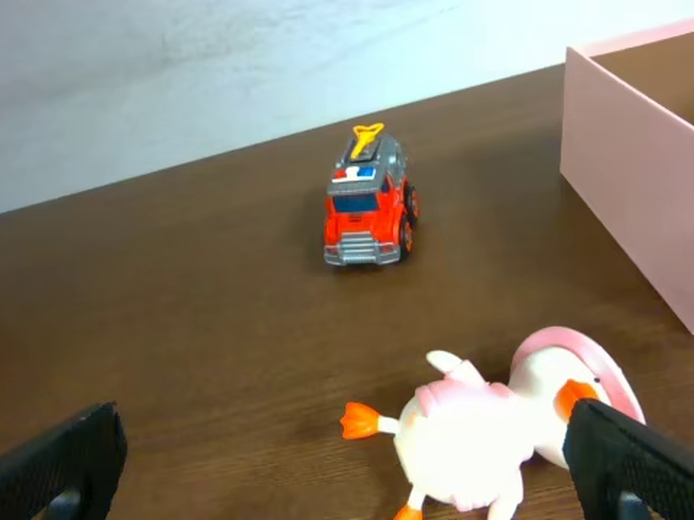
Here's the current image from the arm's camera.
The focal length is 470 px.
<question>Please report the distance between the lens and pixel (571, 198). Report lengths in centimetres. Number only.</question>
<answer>36.1</answer>
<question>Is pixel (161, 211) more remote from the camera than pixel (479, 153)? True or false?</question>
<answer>True</answer>
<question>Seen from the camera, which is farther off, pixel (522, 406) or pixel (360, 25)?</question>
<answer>pixel (360, 25)</answer>
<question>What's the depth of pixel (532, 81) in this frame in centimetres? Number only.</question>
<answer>54.1</answer>
